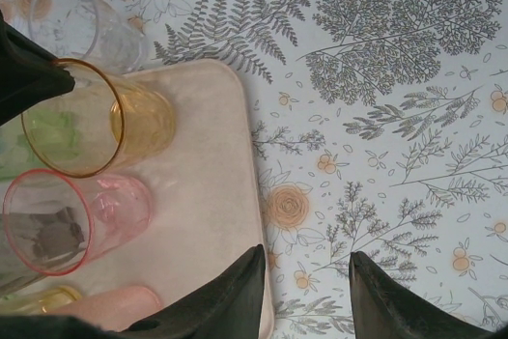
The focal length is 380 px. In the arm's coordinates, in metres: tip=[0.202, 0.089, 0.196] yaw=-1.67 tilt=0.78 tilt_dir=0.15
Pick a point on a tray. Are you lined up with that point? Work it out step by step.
Tray: at (203, 182)
Where the gripper would land if lowered straight down: (360, 206)
Gap right in the picture: about -0.146 m
Gap up in the picture: about 0.019 m
Picture right, in the arm's axes = (cos(yaw), sin(yaw)) = (cos(-1.67), sin(-1.67)) = (-0.099, -0.995)
Picture up, in the arm's axes = (-sin(yaw), cos(yaw)) = (0.995, -0.099)
Move = gap right * picture right + gap up * picture up = -0.146 * (-0.099, -0.995) + 0.019 * (0.995, -0.099) = (0.033, 0.143) m
Target = tip + move = (0.202, 0.089) + (0.033, 0.143) = (0.235, 0.232) m
Length of the move = sqrt(0.033^2 + 0.143^2) = 0.147 m
Lined up (within 0.02 m)? 0.147 >= 0.02, so no
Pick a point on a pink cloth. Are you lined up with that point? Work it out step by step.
Pink cloth: at (114, 309)
Where the gripper would land if lowered straight down: (360, 206)
Gap right in the picture: about -0.202 m
Gap up in the picture: about -0.089 m
Picture right, in the arm's axes = (cos(yaw), sin(yaw)) = (cos(-1.67), sin(-1.67)) = (-0.099, -0.995)
Picture up, in the arm's axes = (-sin(yaw), cos(yaw)) = (0.995, -0.099)
Move = gap right * picture right + gap up * picture up = -0.202 * (-0.099, -0.995) + (-0.089) * (0.995, -0.099) = (-0.069, 0.210) m
Target = tip + move = (0.202, 0.089) + (-0.069, 0.210) = (0.133, 0.299) m
Length of the move = sqrt((-0.069)^2 + 0.210^2) = 0.221 m
Lined up (within 0.02 m)? 0.221 >= 0.02, so no
